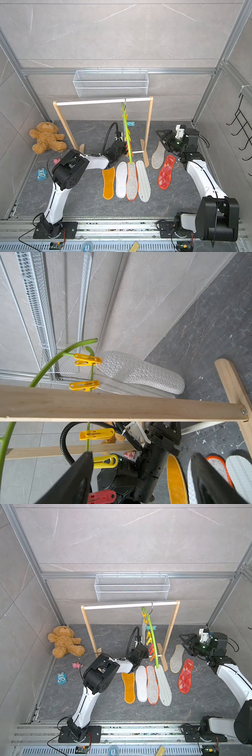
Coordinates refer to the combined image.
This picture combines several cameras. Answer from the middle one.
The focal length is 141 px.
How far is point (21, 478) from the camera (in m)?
0.65
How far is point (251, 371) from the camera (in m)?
0.26
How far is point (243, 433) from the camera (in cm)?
24.8
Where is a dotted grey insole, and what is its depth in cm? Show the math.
Position in the image: (141, 374)
Edge pixels: (137, 384), (144, 361)
Size in pixels = √((144 − 137)² + (384 − 361)²) = 24 px
Real size ≈ 5.1 cm
Distance = focal length × real size / size in pixels = 141 × 5.1 / 24 = 30.0 cm
